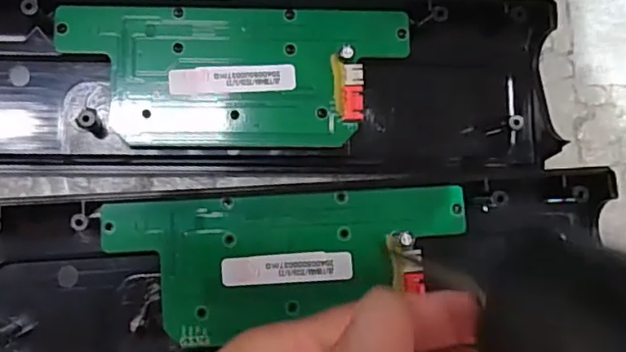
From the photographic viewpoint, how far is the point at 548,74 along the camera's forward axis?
26.0 centimetres

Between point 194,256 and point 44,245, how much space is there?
5.8 centimetres

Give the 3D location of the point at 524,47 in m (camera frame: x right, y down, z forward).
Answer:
(0.084, -0.053, 0.250)

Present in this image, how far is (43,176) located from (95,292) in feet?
0.16

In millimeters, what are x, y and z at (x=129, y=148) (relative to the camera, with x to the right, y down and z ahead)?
(-72, -11, 217)

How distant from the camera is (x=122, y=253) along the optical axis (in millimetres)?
211

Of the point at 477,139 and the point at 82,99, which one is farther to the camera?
the point at 477,139

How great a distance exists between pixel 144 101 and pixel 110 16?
3.6 centimetres

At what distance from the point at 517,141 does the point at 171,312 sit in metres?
0.15

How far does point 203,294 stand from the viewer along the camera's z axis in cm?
21.4

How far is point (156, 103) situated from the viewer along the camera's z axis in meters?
0.21

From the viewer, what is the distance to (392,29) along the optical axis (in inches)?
9.27

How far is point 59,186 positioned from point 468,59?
0.566ft

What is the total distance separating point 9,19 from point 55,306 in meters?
0.11

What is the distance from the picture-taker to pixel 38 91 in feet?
0.69

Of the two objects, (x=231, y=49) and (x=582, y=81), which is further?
(x=582, y=81)

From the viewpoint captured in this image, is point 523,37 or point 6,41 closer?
point 6,41

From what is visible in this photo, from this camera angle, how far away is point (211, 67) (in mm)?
219

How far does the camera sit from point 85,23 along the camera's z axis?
20.9 cm

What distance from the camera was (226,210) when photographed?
0.22 meters

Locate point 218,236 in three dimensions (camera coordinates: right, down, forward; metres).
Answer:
(-0.036, 0.023, 0.216)
